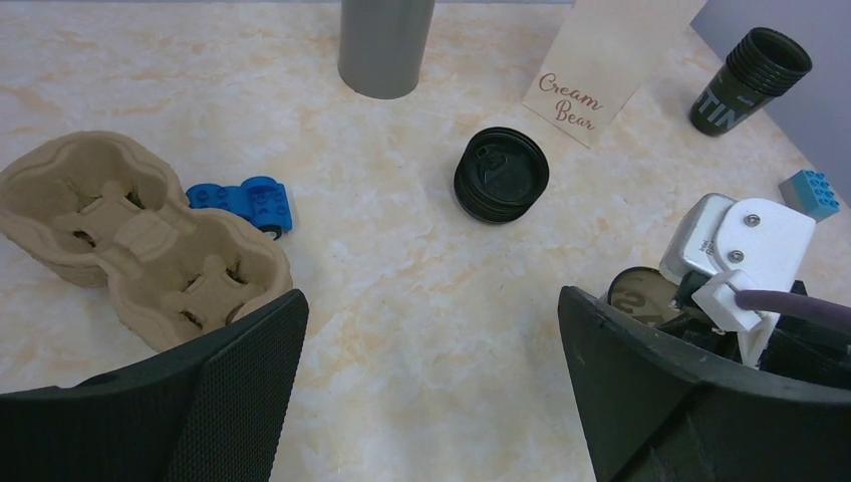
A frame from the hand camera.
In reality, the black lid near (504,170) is 3.6 inches wide.
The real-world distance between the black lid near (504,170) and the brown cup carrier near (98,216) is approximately 14.5 inches.
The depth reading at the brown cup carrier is 13.7 inches.
